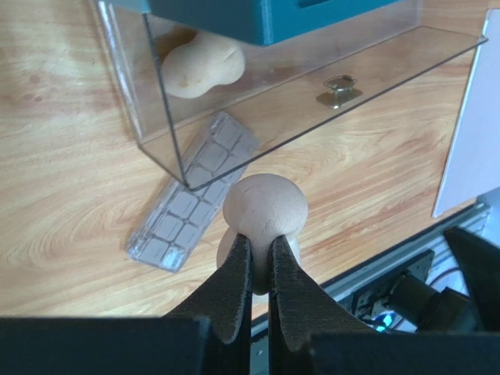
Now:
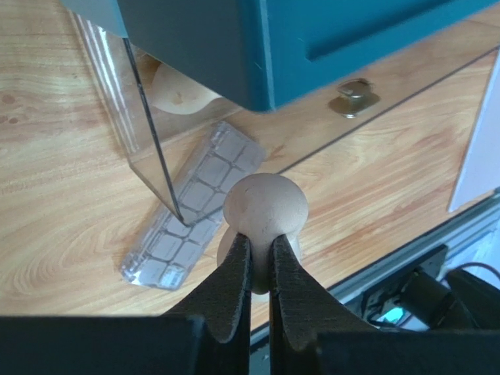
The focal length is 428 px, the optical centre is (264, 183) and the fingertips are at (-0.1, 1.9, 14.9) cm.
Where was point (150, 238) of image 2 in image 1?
[154, 219]
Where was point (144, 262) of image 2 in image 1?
[148, 241]
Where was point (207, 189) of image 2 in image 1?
[207, 174]
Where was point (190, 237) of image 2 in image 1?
[190, 219]
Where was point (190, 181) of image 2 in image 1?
[191, 166]
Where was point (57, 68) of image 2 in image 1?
[78, 53]
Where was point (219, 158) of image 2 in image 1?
[218, 145]
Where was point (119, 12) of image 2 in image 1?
out of view
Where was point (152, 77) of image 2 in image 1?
[162, 60]
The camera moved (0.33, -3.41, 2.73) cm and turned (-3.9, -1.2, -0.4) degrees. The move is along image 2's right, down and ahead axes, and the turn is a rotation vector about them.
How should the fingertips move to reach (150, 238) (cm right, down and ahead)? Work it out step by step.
Same point in image 1: (154, 219)
Lens distortion: small
With the camera's turn undone = (154, 219) rotated by (3.9, 1.2, 0.4) degrees = (164, 189)
Disparity in y = 189 - 238 = -49 px
Pixels from centre = 189 - 183 = 6 px
Depth = (focal length * move down - pixels from centre * move ahead) / disparity = (428 * (-3.41) - 6 * 2.73) / (-49) = (-1459.48 - 16.38) / (-49) = -1475.86 / (-49) = 30.1 cm
Right of the camera = (x - centre x) * depth / focal length = (150 - 264) * 30.1 / 428 = -8.0 cm
Down from the camera = (y - centre y) * depth / focal length = (238 - 183) * 30.1 / 428 = 3.9 cm
Offset = (right, down, depth) - fingertips = (-8.0, 3.9, 30.1) - (-0.1, 1.9, 14.9) = (-7.9, 2.0, 15.2) cm
Between the fingers? no
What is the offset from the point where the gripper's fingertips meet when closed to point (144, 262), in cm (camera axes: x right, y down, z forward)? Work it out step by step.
Same point in image 1: (148, 241)
Lens distortion: small
With the camera's turn undone = (148, 241) rotated by (3.9, 1.2, 0.4) degrees = (158, 211)
Disparity in y = 211 - 262 = -51 px
Pixels from centre = 211 - 183 = 28 px
Depth = (focal length * move down - pixels from centre * move ahead) / disparity = (428 * (-3.41) - 28 * 2.73) / (-51) = (-1459.48 - 76.44) / (-51) = -1535.92 / (-51) = 30.1 cm
Right of the camera = (x - centre x) * depth / focal length = (144 - 264) * 30.1 / 428 = -8.4 cm
Down from the camera = (y - centre y) * depth / focal length = (262 - 183) * 30.1 / 428 = 5.6 cm
Offset = (right, down, depth) - fingertips = (-8.4, 5.6, 30.1) - (-0.1, 1.9, 14.9) = (-8.3, 3.7, 15.2) cm
Between the fingers? no
